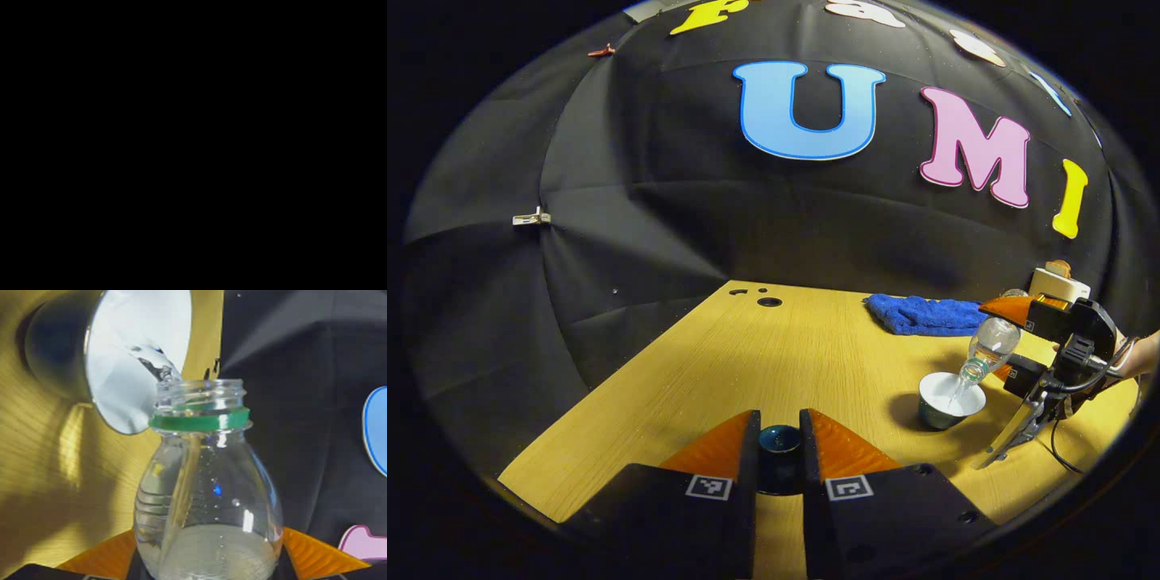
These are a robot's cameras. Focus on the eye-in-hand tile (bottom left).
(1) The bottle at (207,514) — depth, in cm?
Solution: 8.7 cm or so.
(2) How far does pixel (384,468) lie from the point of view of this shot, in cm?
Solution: 41.3 cm from the camera.
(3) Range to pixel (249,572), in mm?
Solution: Depth: 89 mm.
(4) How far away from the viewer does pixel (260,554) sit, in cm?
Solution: 9.1 cm or so.
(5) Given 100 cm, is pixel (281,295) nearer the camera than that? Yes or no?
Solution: Yes
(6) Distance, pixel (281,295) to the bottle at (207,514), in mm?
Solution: 657 mm
